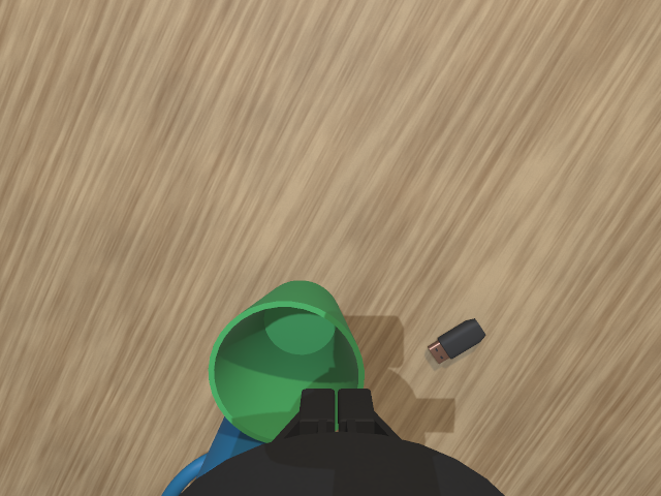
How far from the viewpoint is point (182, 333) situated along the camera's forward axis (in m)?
0.308

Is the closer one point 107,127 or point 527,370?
point 107,127

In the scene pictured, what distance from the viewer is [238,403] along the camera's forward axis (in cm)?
23.7

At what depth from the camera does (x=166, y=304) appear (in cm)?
30.4

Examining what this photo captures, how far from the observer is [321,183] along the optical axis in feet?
0.939

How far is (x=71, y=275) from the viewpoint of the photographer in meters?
0.302

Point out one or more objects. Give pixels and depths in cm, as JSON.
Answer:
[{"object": "plug", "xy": [457, 340], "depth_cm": 29.4}, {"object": "cup", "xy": [282, 358], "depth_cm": 29.7}]

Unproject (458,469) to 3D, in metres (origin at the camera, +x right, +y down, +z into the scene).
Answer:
(0.020, 0.035, 0.068)

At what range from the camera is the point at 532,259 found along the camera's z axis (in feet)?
0.961

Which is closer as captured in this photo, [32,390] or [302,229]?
[302,229]

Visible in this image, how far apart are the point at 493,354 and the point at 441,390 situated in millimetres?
45

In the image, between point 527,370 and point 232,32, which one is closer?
point 232,32

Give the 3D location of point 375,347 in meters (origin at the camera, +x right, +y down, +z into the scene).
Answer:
(0.032, 0.071, 0.307)

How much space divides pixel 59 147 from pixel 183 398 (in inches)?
7.63

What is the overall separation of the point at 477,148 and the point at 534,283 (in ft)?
0.331

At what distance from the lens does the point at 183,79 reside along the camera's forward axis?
0.904 ft

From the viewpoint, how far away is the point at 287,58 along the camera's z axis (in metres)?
0.272

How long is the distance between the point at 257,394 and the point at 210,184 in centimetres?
13.8
